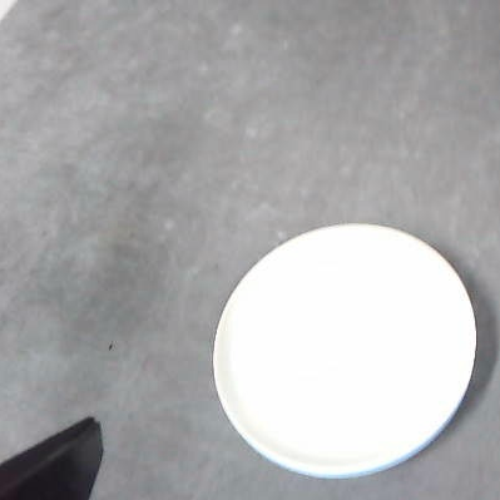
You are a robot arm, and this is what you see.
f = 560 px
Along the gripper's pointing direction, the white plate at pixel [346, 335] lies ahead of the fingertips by 31.3 cm.
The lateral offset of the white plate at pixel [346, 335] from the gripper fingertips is 3.1 cm to the right.
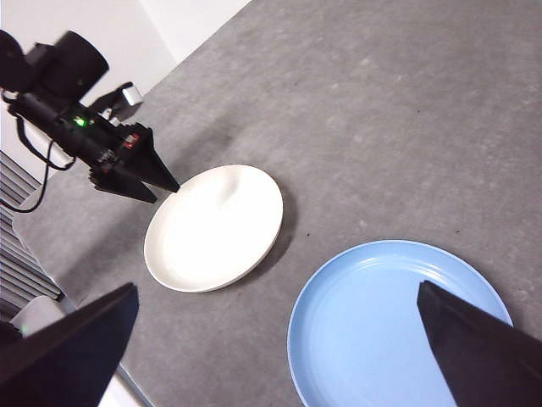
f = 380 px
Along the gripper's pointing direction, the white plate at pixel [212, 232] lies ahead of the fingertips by 36.8 cm.
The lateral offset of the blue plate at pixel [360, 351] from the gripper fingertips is 7.9 cm to the right.
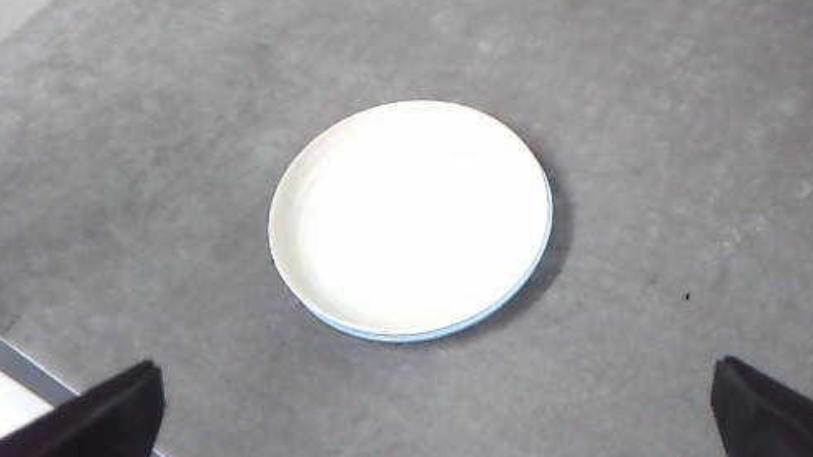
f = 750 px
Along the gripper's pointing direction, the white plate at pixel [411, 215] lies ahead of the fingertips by 41.6 cm.
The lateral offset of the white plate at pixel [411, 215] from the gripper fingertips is 1.9 cm to the left.
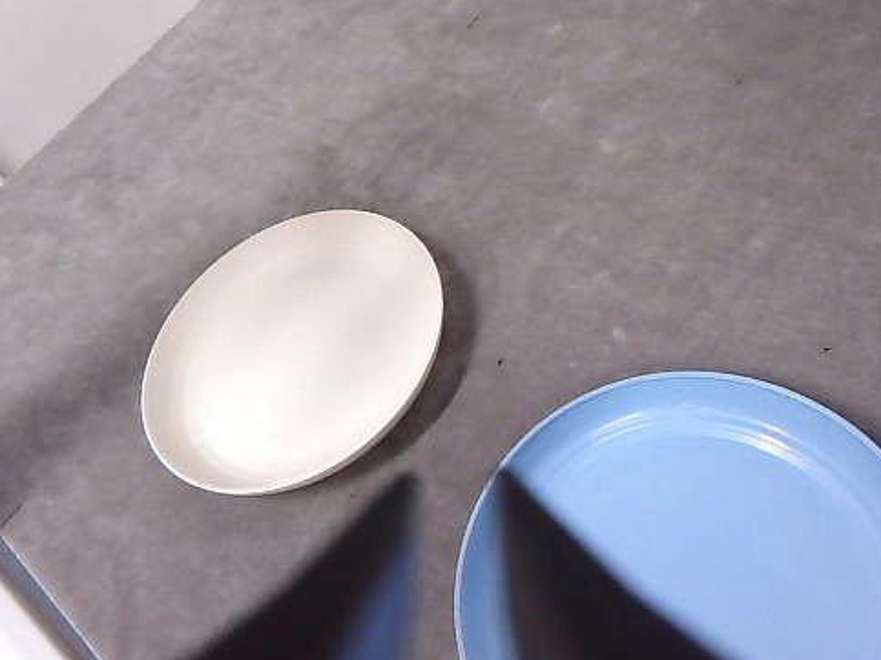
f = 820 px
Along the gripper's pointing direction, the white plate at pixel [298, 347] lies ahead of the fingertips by 36.6 cm.
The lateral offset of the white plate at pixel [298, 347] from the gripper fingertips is 9.7 cm to the left.
